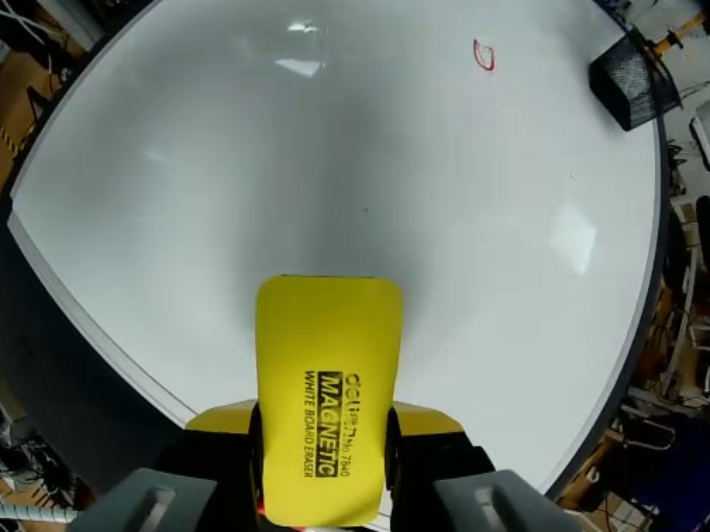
### Looking at this photo, is the yellow eraser at 328,397 farther from the camera than point 88,344? Answer yes or no.
no

### How far back from the lens is point 154,299?
about 14.9 centimeters

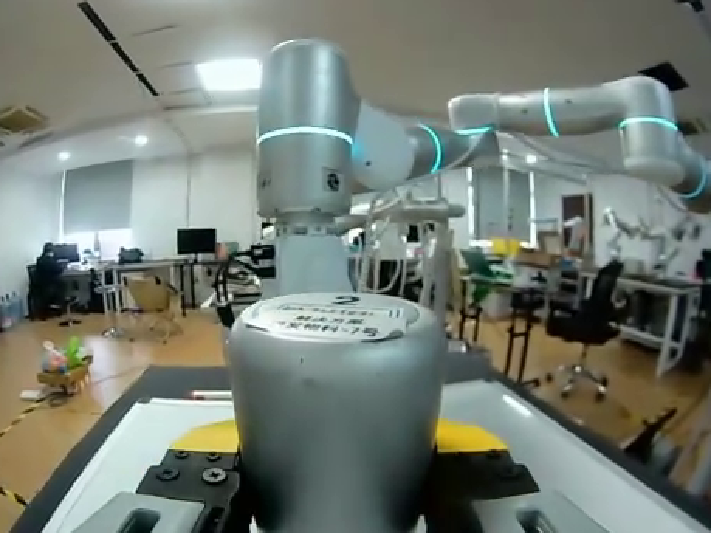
### Looking at this photo, is point 106,381 farther from the camera than the probe at 333,426? Answer yes or no.
yes

### How far back from the lens is point 182,495?
about 5.3 centimeters

